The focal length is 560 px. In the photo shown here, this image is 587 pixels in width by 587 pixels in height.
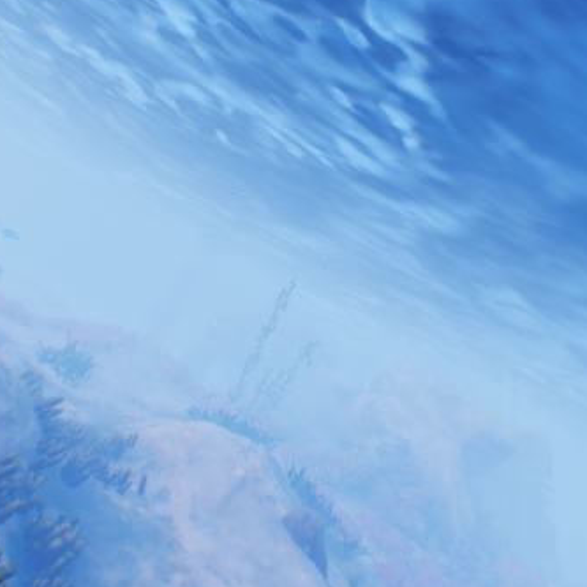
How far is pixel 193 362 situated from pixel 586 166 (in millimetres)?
42986

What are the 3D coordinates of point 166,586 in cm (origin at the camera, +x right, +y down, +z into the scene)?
(-259, 591, 1286)

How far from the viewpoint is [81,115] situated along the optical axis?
113ft

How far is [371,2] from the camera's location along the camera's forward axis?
400 inches

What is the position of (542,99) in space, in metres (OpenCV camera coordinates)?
(4.86, -3.81, 10.35)

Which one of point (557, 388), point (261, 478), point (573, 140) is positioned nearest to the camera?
point (573, 140)

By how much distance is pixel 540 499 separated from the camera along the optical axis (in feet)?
131

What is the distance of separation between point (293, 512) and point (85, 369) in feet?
44.2

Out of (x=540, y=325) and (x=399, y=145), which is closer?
(x=399, y=145)

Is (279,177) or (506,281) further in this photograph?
(279,177)

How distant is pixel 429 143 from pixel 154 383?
21.2m

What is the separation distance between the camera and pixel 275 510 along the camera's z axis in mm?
17456

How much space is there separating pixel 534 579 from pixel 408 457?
838 centimetres

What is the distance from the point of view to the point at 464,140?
526 inches

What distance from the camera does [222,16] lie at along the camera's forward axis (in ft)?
44.8

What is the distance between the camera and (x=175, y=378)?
32.8 meters

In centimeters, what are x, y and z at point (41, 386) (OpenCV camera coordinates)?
(-748, 261, 1778)

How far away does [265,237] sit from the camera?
41822 mm

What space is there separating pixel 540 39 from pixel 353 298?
39.5m

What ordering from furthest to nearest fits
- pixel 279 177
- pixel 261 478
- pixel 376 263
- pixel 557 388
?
pixel 557 388 → pixel 376 263 → pixel 279 177 → pixel 261 478

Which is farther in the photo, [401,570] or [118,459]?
[401,570]

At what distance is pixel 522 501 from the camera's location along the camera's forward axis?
40150 mm

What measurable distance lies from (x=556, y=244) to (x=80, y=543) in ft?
46.5
